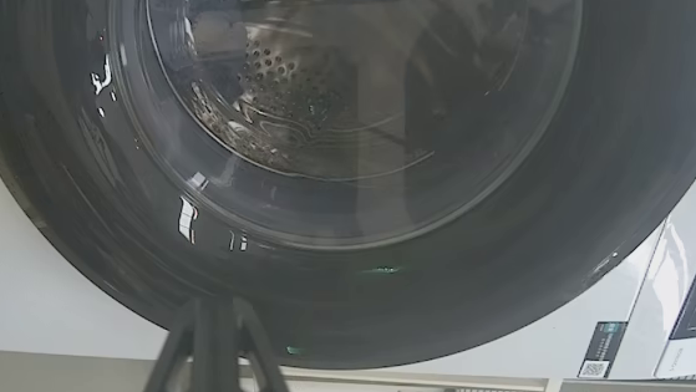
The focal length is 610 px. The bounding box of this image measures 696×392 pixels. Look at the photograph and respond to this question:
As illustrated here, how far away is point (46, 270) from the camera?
0.495m

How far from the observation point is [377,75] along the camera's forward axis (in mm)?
408

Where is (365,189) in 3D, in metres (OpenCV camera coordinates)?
(0.012, -0.004, 0.440)

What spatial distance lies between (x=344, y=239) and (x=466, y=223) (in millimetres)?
82

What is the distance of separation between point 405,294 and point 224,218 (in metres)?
0.134

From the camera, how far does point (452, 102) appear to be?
0.420 m

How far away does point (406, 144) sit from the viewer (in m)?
0.431

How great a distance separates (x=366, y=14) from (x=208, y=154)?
144mm

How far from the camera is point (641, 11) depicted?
0.365 metres

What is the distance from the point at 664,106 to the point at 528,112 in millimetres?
72

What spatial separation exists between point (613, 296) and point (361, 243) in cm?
18.9

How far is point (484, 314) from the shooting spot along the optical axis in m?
0.416

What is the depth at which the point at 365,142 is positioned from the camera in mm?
433

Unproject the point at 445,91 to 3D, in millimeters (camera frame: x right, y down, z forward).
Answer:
(62, -68, 416)

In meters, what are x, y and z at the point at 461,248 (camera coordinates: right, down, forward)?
(0.074, 0.036, 0.429)

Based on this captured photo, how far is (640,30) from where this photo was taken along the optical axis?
371 millimetres

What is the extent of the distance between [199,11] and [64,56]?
0.299ft

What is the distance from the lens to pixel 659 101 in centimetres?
38.1
